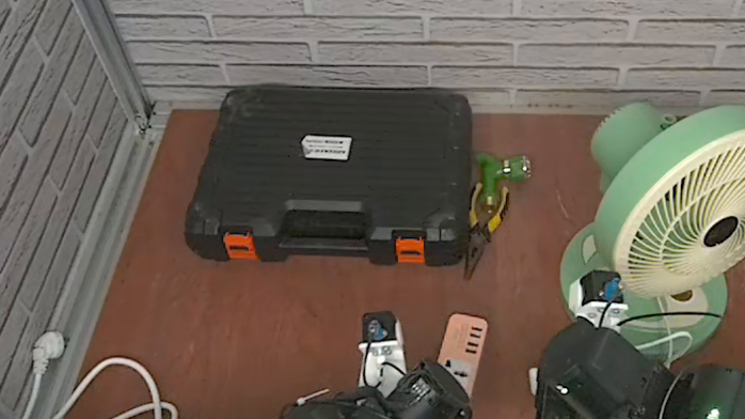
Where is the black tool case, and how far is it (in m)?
(280, 173), 1.053 m
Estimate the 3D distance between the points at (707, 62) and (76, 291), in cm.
98.4
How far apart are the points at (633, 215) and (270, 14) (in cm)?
64.8
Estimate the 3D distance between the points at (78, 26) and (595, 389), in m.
0.897
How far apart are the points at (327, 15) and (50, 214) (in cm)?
46.1
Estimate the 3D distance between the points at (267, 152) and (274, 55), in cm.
18.7
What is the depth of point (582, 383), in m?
0.568
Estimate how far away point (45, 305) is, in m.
1.018
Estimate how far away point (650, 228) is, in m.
0.773
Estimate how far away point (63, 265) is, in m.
1.061
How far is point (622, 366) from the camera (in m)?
0.566
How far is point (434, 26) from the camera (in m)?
1.141
